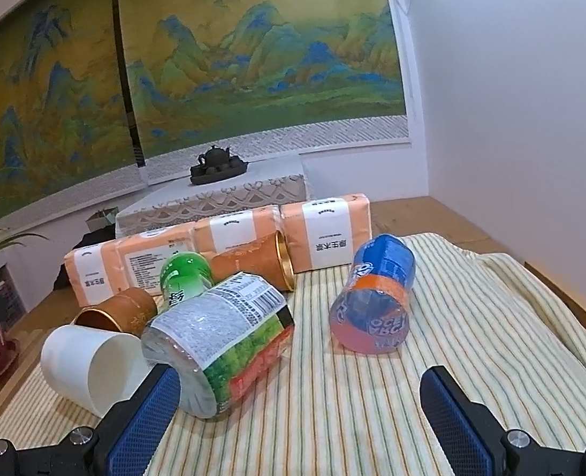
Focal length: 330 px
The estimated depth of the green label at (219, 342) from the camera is 20.6 cm.
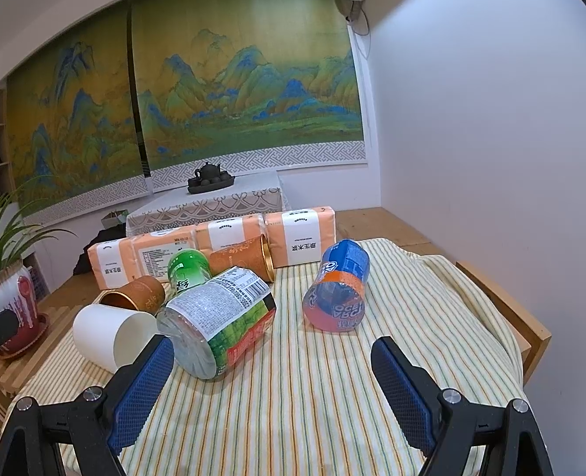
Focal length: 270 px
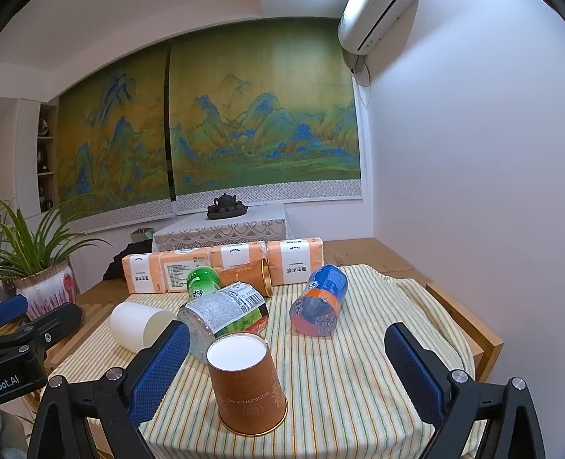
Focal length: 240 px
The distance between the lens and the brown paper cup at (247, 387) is 16.0 cm.
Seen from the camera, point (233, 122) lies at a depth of 174.2 cm.
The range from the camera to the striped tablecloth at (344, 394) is 20.9 cm.
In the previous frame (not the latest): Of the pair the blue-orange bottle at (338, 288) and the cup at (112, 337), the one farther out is the blue-orange bottle.
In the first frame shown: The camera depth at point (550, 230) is 80.1 cm.
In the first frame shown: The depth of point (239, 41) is 154.9 cm.
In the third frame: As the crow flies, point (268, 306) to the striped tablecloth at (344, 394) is 23.2 cm.
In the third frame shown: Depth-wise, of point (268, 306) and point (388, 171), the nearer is point (268, 306).
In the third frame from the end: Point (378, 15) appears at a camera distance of 148.7 cm.
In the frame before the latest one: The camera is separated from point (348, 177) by 184.1 cm.
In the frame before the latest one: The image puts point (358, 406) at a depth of 19.3 cm.
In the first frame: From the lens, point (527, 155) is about 87.2 cm away.
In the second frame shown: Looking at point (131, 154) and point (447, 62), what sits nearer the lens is point (447, 62).
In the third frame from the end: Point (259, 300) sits 25.1 cm from the camera.
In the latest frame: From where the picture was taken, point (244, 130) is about 176.2 cm away.
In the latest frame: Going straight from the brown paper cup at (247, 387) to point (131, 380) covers 13.0 cm.
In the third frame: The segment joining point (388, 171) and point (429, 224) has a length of 57.0 cm.
